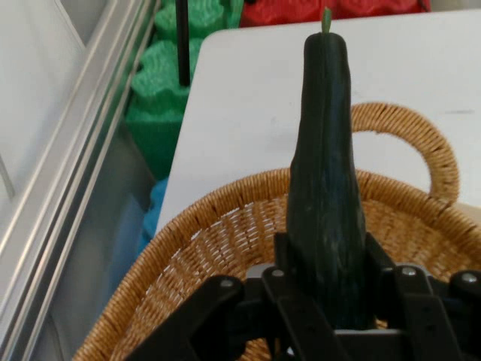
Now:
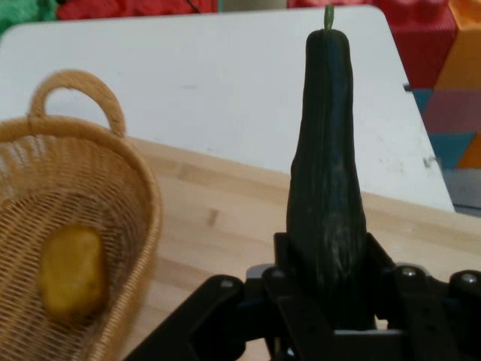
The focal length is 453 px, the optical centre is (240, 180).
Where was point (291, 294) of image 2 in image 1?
on the gripper
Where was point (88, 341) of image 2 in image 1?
out of view
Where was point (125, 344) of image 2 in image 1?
out of view
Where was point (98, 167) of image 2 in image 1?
[381, 236]
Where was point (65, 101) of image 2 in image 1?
[289, 130]
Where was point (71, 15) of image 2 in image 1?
[263, 17]
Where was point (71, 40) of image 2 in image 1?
[281, 49]
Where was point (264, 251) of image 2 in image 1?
out of view
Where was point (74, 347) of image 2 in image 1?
out of view
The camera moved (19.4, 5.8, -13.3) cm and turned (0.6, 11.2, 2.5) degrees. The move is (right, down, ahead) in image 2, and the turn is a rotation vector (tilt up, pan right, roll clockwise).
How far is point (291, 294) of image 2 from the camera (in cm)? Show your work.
Match in image 1: it moves with the camera, so can't triangulate
Depth by eye ≈ 12.4 cm
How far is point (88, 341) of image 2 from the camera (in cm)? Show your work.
Match in image 1: out of view, so can't triangulate
Depth by eye ≈ 40.0 cm
